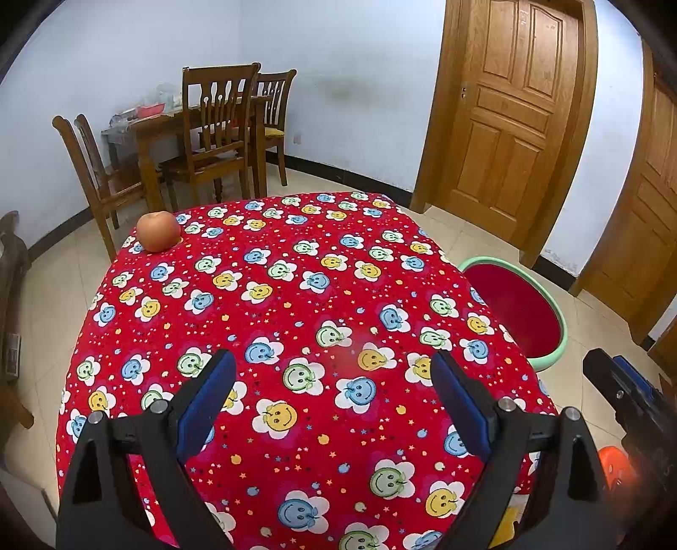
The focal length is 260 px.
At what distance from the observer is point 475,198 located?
163.4cm

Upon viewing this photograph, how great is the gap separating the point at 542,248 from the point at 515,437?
5.875 feet

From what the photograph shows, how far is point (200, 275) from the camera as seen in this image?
0.32m

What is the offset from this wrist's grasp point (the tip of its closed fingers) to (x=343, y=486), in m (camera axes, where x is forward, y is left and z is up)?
(0.021, -0.006, -0.122)

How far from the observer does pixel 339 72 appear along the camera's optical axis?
57.63 inches

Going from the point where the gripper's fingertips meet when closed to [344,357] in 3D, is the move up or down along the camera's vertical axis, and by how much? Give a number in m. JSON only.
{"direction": "down", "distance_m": 0.040}

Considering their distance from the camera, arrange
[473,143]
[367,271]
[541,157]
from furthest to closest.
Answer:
[473,143]
[541,157]
[367,271]

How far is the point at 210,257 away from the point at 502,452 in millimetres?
382

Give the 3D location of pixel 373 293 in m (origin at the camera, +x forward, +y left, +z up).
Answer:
(0.316, -0.047, -0.017)

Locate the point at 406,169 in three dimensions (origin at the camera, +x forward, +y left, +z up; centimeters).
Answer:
(164.5, -49.5, 76.9)

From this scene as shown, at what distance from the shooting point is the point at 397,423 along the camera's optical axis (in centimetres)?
19.6

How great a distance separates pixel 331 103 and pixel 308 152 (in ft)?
1.63

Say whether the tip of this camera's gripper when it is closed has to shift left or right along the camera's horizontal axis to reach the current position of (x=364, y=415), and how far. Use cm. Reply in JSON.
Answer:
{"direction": "right", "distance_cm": 2.5}

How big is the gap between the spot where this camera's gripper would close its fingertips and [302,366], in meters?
0.11

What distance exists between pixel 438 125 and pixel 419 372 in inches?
63.77

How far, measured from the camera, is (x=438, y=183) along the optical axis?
5.726 feet

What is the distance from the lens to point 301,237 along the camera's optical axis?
0.40m

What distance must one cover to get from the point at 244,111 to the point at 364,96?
2.973ft

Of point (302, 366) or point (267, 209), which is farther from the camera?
point (267, 209)

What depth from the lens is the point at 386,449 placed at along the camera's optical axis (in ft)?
0.58

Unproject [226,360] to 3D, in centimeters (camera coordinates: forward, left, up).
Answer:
(9.3, 4.3, -3.2)

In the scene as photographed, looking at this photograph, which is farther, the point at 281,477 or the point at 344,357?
the point at 344,357

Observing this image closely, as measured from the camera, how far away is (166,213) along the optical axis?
0.34 meters

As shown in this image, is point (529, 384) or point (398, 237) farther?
point (398, 237)

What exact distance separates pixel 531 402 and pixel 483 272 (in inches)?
11.87

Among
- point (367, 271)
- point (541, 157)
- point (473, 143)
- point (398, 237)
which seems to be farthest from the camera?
point (473, 143)

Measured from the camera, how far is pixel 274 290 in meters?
0.31
